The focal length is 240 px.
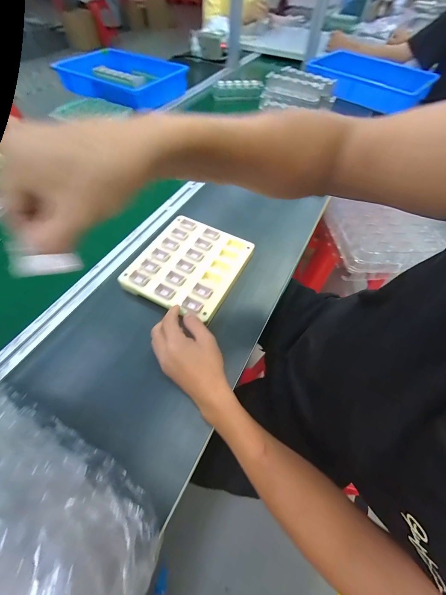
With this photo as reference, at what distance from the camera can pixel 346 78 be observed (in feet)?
2.938

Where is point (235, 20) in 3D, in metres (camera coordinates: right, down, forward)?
(0.063, -1.378, 1.215)

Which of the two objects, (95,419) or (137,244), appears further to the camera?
(137,244)

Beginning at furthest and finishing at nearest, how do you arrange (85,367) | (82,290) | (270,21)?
(270,21), (82,290), (85,367)

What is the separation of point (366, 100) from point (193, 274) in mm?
1009

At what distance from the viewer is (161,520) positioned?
0.894 feet

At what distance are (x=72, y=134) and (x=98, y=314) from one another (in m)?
0.302

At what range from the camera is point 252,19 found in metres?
1.482

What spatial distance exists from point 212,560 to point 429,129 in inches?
46.37

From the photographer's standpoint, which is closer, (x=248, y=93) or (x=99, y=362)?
(x=99, y=362)

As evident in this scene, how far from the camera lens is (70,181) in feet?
0.523

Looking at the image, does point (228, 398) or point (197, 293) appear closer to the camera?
point (228, 398)

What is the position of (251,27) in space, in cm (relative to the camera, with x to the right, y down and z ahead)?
(17.5, -164.2, 148.4)

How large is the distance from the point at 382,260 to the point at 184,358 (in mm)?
704

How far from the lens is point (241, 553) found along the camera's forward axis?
0.844 m

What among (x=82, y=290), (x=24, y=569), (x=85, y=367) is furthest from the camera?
(x=82, y=290)

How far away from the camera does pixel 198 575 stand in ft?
2.460

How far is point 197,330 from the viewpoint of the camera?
1.121ft

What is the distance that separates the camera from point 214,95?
980 mm

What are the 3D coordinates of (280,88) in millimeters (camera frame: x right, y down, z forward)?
(199, -719, 842)

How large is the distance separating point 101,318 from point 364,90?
1160 millimetres

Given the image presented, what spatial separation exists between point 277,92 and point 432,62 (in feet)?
2.641

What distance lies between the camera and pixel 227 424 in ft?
0.986
